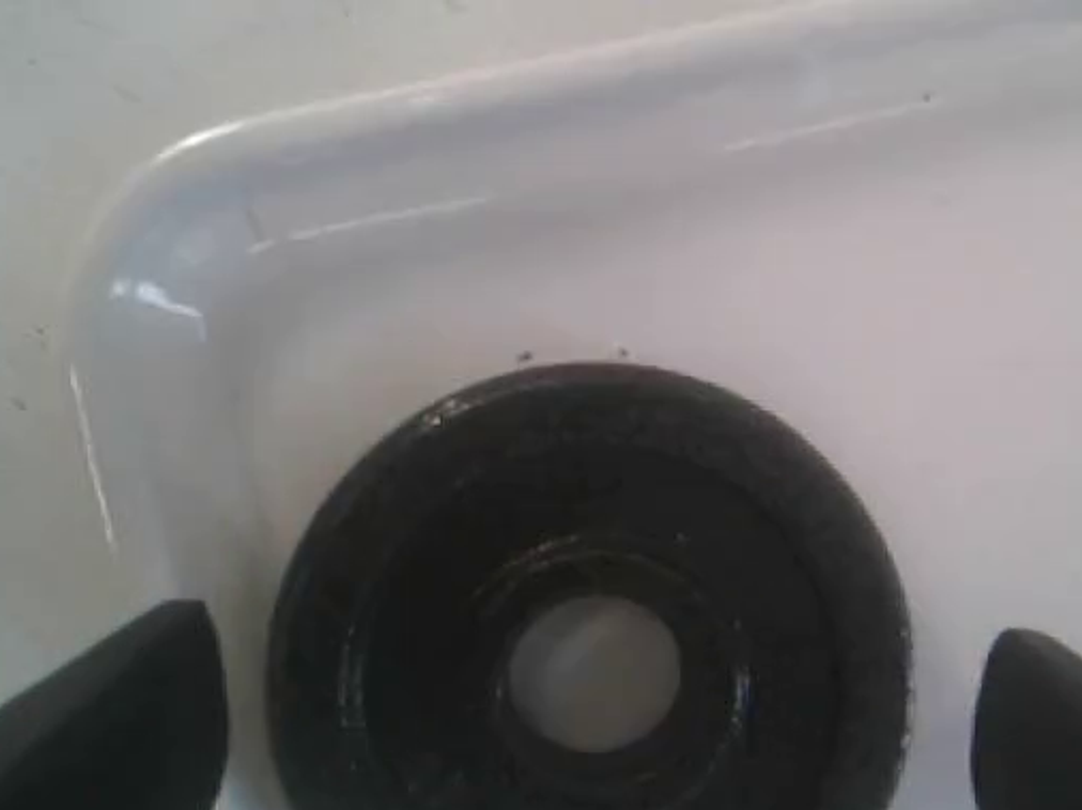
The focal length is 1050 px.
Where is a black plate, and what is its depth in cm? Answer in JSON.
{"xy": [591, 674], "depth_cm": 14.4}
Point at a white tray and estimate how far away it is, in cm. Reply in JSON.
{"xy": [475, 150], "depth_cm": 15.0}
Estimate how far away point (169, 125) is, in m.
0.15
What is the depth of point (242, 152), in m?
0.15
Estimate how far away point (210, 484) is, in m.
0.15
